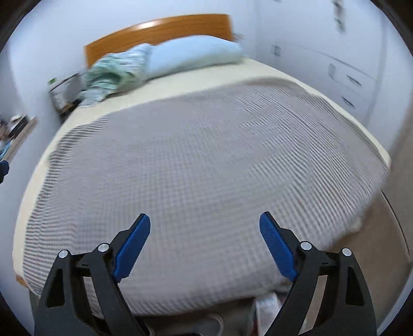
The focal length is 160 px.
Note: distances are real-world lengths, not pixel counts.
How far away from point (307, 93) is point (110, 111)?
1068mm

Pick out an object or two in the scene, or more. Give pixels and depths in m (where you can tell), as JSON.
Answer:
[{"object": "cover", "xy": [207, 155], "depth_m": 0.409}, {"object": "trash bin", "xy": [268, 305]}]

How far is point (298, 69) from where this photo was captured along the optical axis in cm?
115.1

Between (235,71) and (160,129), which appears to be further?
(235,71)

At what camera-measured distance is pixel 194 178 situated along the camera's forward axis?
0.359 metres

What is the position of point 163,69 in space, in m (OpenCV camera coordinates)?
(-0.315, -0.777, 1.002)

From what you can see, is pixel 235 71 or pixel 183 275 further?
pixel 235 71

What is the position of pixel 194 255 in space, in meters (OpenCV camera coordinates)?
(-0.018, 0.143, 0.246)

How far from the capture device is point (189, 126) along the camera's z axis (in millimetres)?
506

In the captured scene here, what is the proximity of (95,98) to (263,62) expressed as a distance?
1.984 m

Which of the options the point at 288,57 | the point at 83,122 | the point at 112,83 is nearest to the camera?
the point at 83,122

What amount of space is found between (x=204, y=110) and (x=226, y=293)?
0.573 m

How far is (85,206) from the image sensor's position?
31.7 centimetres

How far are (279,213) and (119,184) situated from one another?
37.4cm

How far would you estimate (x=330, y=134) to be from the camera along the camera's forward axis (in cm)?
43.2

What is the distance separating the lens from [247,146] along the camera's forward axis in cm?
41.9

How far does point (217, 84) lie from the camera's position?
0.776 m

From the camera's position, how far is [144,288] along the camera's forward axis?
0.212 m
